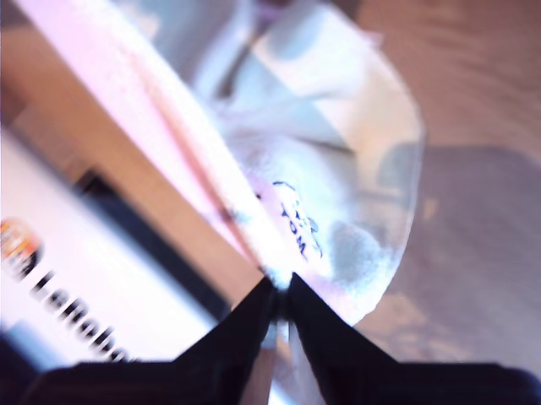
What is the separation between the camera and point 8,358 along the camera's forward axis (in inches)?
12.70

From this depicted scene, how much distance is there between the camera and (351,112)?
31.6 centimetres

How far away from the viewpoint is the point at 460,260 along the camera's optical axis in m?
0.311

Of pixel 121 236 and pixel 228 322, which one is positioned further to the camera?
pixel 121 236

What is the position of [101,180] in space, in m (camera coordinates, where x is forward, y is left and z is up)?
(0.319, 0.145, 0.020)

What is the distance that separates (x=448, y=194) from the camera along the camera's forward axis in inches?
12.19

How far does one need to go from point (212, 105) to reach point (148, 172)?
77 mm

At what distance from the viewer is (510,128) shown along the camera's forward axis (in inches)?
11.88

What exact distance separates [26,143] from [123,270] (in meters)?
0.132

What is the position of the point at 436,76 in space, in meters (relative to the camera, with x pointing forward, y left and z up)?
(0.302, -0.126, 0.101)

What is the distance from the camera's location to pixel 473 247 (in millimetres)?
310

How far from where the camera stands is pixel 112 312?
326mm

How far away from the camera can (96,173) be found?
0.319m

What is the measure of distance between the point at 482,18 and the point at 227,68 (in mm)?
202

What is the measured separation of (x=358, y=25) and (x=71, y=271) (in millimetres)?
308

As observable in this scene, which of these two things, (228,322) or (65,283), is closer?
(228,322)

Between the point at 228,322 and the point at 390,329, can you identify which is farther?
the point at 390,329

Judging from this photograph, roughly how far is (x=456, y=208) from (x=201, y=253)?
0.212m

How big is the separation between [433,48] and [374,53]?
0.045 m

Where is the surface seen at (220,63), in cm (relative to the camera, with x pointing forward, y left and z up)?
(31.0, 4.5, 11.4)

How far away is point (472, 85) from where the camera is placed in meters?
0.301
